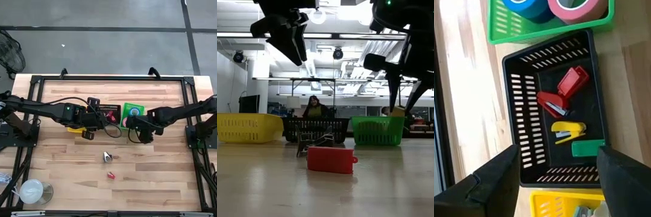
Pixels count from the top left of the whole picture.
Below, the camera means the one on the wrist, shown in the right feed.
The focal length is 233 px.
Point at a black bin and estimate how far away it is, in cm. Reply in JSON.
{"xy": [522, 112], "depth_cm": 28.5}
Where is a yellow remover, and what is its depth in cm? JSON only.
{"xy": [567, 131], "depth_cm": 27.2}
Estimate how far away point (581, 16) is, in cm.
22.4
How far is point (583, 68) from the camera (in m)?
0.274
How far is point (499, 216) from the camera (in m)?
0.075
